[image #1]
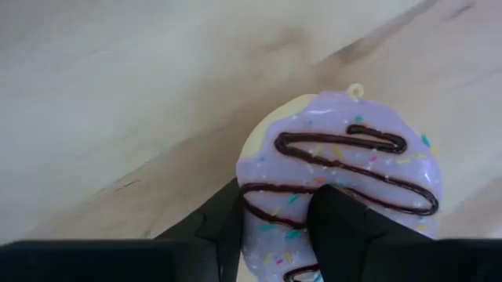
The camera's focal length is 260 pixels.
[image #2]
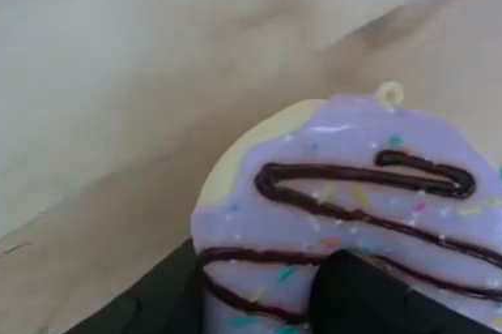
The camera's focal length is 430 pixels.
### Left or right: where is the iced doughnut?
right

